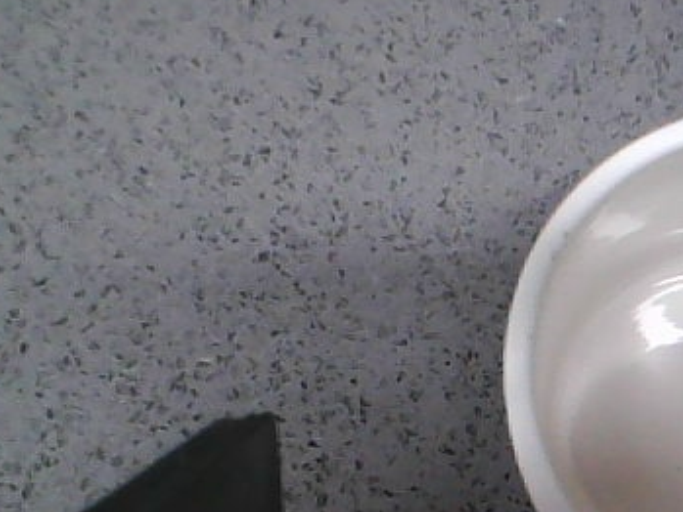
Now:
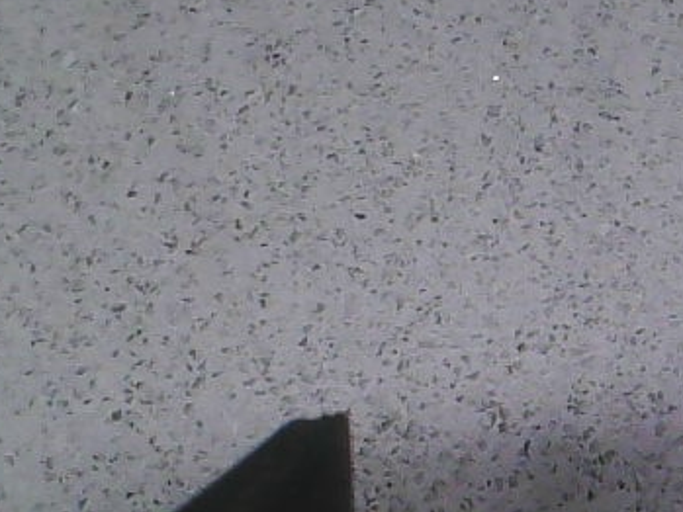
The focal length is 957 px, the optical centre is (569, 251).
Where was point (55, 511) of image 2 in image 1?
[205, 341]
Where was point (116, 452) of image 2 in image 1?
[262, 291]
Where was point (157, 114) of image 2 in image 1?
out of view
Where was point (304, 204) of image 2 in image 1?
[446, 62]
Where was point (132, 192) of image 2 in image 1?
[278, 34]
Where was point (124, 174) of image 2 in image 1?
[270, 14]
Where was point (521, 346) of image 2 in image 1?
hidden
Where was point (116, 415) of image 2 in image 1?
[262, 256]
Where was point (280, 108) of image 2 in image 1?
out of view
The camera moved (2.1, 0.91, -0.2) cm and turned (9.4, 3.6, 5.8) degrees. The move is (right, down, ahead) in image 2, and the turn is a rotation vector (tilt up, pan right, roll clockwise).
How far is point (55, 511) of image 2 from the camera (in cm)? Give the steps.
Same point in image 1: (205, 341)
Lens distortion: small
Without the rotation = (205, 341) rotated by (-9.4, -3.6, -5.8) degrees = (141, 550)
Shift in x = 141 - 55 = 86 px
Pixels from centre = 141 - 569 = -428 px
Depth = (focal length × move right - pixels from centre × move ahead) / shift = (957 × 2.1 - (-428) × (-0.2)) / 86 = (2009.7 - 85.6) / 86 = 1924.1 / 86 = 22.4 cm
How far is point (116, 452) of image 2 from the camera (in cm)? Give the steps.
Same point in image 1: (262, 291)
Lens distortion: small
Without the rotation = (262, 291) rotated by (-9.4, -3.6, -5.8) degrees = (200, 489)
Shift in x = 200 - 116 = 84 px
Pixels from centre = 200 - 569 = -369 px
Depth = (focal length × move right - pixels from centre × move ahead) / shift = (957 × 2.1 - (-369) × (-0.2)) / 84 = (2009.7 - 73.8) / 84 = 1935.9 / 84 = 23.0 cm
